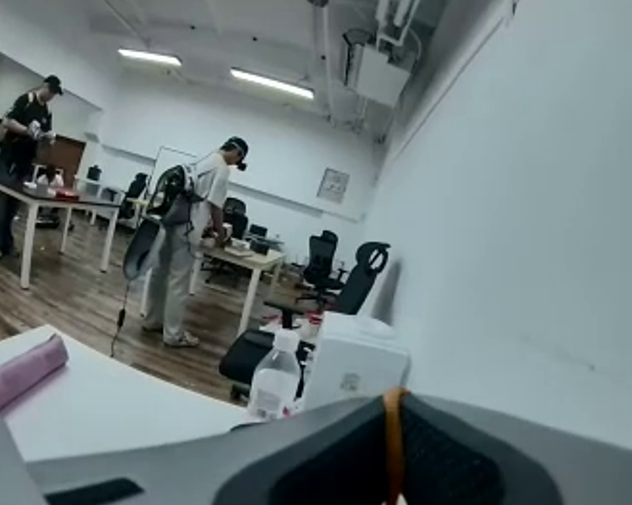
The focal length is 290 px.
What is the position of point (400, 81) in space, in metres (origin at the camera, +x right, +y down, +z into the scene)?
(0.785, -1.759, 2.596)

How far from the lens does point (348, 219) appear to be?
4.77 meters

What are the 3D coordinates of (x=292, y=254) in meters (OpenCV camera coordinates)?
(-0.388, 0.032, 4.933)

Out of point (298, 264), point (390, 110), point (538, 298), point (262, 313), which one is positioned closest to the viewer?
point (538, 298)

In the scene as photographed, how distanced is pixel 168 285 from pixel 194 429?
1773mm

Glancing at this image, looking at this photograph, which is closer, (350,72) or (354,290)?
(354,290)

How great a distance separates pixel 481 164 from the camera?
710 millimetres

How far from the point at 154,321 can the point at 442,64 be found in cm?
297.3

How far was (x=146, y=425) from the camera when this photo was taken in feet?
1.42

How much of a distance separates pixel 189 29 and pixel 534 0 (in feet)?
16.25

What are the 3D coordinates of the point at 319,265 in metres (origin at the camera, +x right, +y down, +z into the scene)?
(0.053, 0.201, 4.382)

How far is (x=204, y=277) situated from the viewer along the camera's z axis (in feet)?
13.61

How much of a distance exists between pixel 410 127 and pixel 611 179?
2527mm

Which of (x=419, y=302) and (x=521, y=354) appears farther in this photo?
(x=419, y=302)

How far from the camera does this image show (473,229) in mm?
656

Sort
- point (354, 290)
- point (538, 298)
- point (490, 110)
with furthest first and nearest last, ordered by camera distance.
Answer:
point (354, 290), point (490, 110), point (538, 298)

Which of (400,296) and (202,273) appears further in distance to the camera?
(202,273)

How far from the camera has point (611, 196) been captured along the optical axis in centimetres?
24.2

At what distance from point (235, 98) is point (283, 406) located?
5.31 metres

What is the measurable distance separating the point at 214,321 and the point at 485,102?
2.79 meters

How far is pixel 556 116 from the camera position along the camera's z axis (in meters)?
0.39

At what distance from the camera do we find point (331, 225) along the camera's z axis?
480.9cm

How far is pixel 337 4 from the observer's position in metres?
2.39
